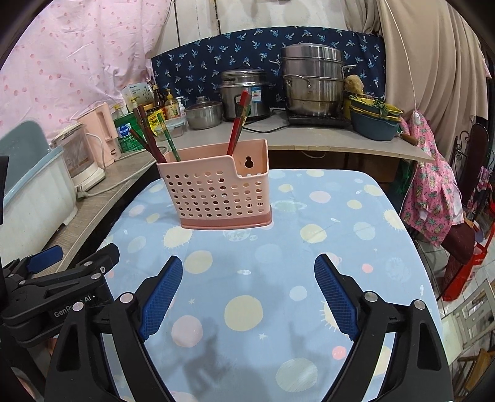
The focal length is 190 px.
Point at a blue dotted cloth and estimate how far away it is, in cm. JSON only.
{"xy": [248, 330], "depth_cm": 20.9}
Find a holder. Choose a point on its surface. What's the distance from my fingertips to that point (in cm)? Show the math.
Where the fingertips would meet: at (250, 260), depth ≈ 12.9 cm
Holder: at (217, 190), depth ≈ 31.0 cm
Forward = object depth - fingertip depth = 31.0 - 12.9 = 18.1 cm
Right of the fingertips ≈ -5.3 cm
Down from the fingertips ≈ -6.5 cm
Straight-line distance = sqrt(forward^2 + right^2 + down^2) = sqrt(18.1^2 + (-5.3)^2 + (-6.5)^2) = 19.9 cm
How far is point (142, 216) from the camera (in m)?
0.42
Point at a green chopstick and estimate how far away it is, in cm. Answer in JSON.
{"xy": [162, 123], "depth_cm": 30.9}
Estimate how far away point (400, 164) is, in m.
0.65
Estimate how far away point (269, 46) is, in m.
0.77
